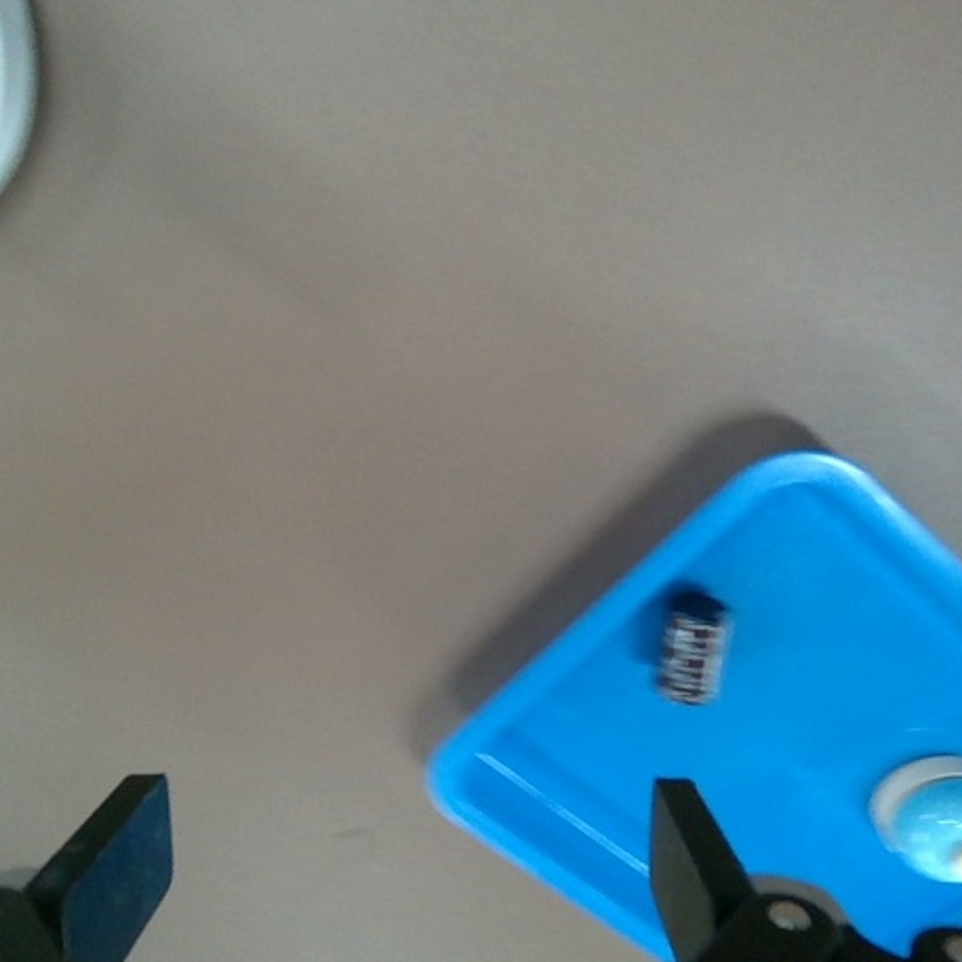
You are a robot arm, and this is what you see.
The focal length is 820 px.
<question>Would the electrolytic capacitor sit on the right once the photo is rotated through 180 degrees?
a. yes
b. no</question>
<answer>b</answer>
<question>Rotating the image by a full turn, which half holds the electrolytic capacitor, right or left?
a. left
b. right</question>
<answer>b</answer>
